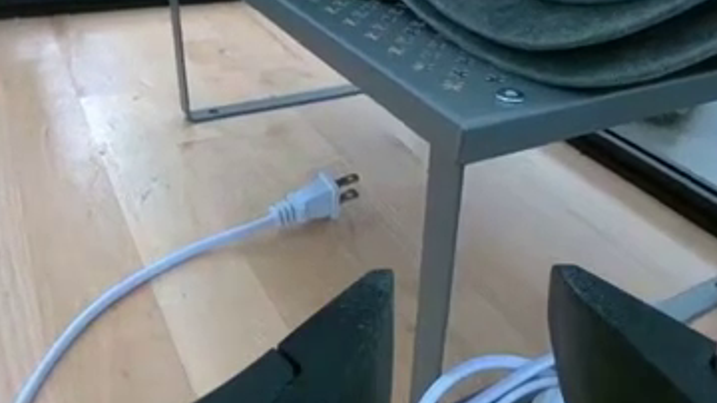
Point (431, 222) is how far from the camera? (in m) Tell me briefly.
Along the camera's viewing axis, point (431, 222) is 0.199 meters out.
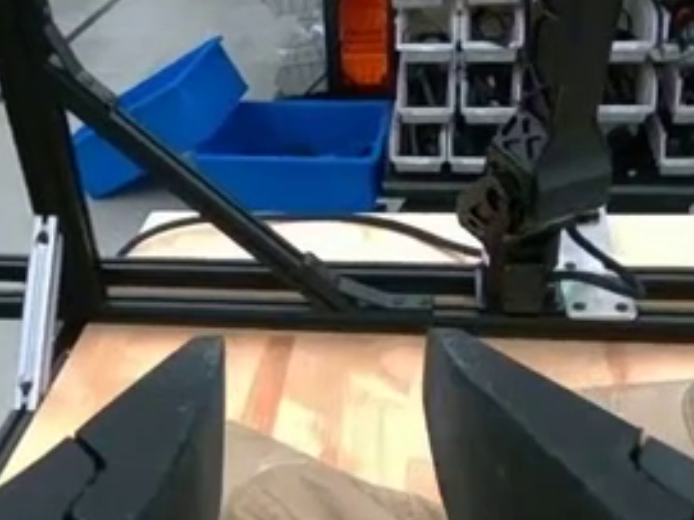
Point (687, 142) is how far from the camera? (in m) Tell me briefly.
Along the camera's viewing axis, point (687, 142) is 2.395 meters out.
